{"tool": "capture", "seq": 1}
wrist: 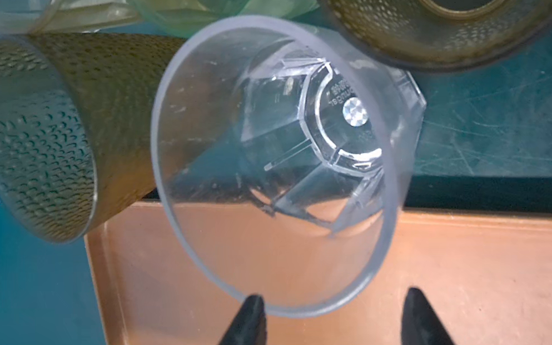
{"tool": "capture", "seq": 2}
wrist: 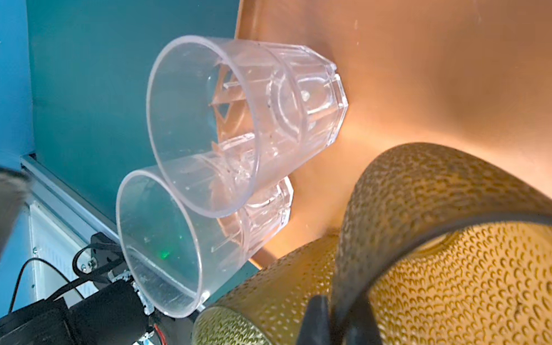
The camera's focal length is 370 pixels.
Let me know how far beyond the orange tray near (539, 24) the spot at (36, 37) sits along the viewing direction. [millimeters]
351
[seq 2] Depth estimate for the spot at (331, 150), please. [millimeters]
249
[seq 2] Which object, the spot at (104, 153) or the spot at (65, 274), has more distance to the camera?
spot at (65, 274)
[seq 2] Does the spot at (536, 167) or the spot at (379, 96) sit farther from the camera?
spot at (379, 96)
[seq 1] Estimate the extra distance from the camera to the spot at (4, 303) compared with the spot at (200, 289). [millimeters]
180
